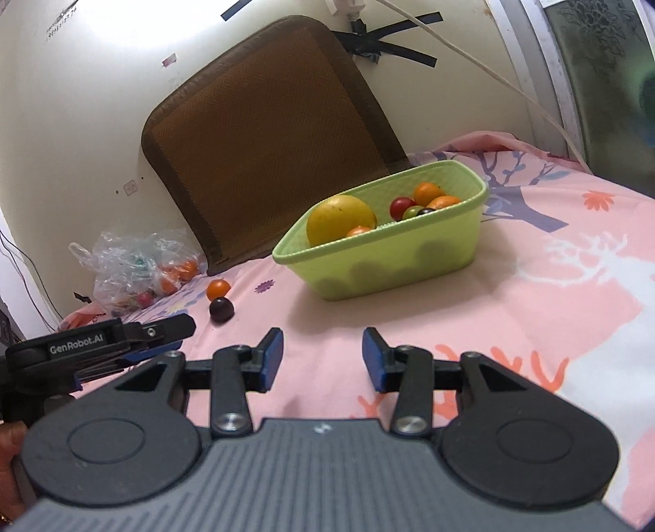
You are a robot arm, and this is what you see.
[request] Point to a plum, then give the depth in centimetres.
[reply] (221,309), 29 cm
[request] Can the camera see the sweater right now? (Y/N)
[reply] N
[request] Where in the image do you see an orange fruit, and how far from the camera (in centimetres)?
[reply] (217,289), 34 cm
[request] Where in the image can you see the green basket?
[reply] (393,262)
